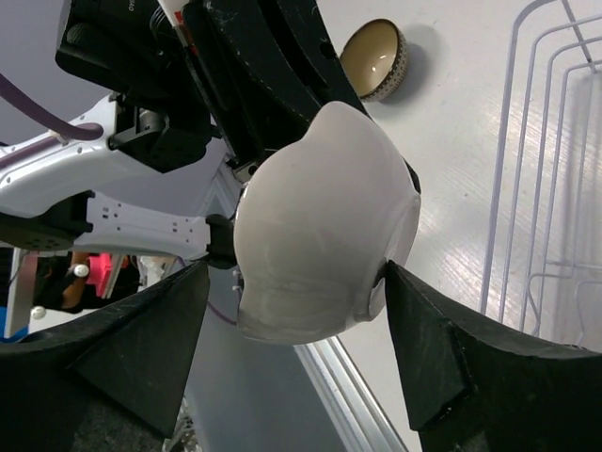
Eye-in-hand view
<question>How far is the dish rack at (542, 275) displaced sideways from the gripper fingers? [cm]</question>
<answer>23.3 cm right</answer>
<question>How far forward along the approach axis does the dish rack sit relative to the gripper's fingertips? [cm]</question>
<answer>About 11.2 cm</answer>
